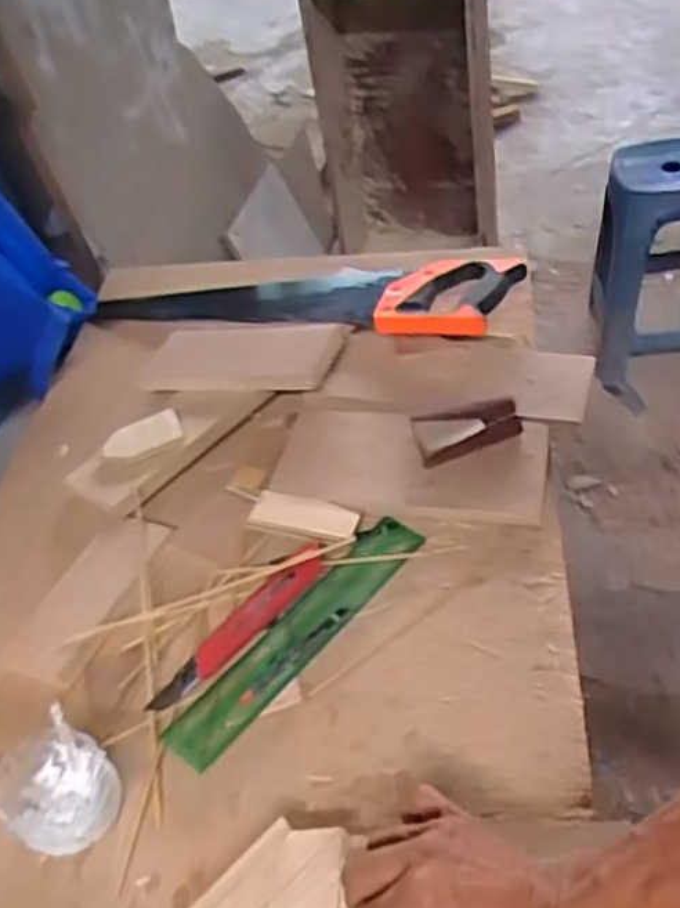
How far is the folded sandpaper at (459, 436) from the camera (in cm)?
81.5
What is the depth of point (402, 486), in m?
0.805
